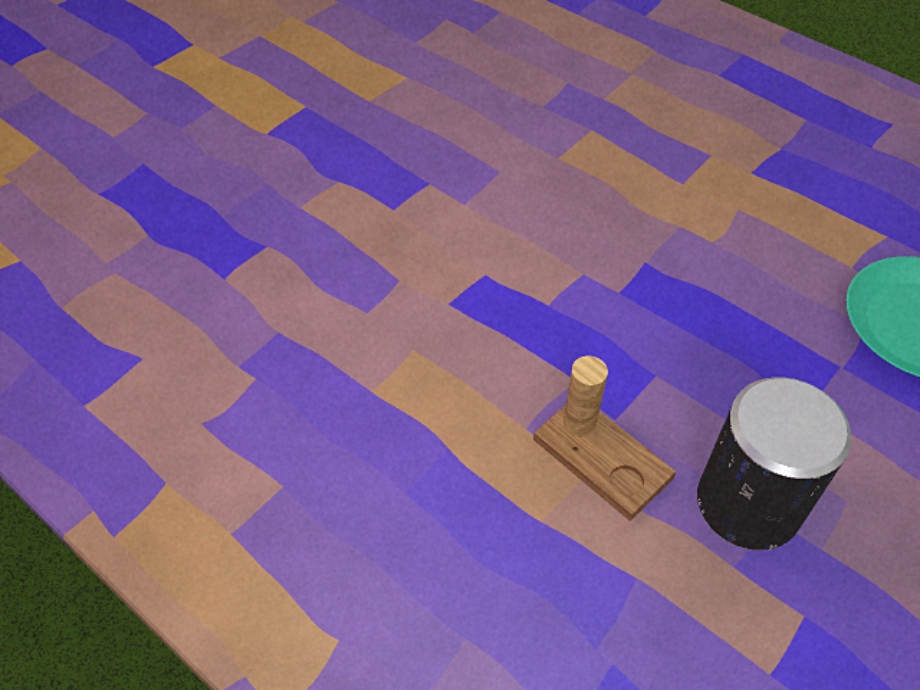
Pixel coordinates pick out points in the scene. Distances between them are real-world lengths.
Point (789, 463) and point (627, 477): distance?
13.8 centimeters.
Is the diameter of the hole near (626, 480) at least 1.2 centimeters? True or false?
True.
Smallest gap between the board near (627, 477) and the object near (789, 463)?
1.8 centimeters.
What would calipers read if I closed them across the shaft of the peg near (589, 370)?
2.5 centimeters.
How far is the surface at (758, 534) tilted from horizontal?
90 degrees.
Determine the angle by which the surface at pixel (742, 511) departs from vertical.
0 degrees.
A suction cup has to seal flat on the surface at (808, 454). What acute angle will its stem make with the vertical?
0 degrees.
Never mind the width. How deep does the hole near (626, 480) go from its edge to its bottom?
0.5 centimeters.
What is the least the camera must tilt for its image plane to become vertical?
53 degrees.
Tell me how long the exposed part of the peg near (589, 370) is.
6.7 centimeters.
